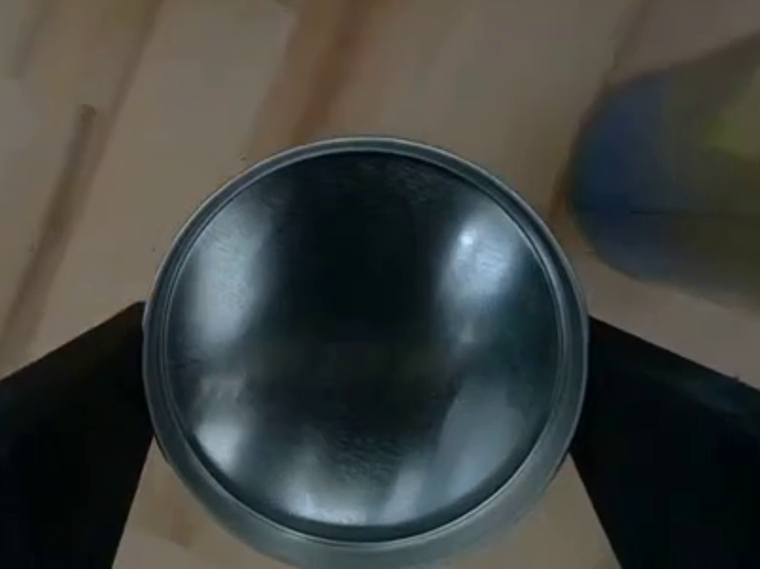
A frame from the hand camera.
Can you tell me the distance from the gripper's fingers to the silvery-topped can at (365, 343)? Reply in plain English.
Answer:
approx 0.017 m
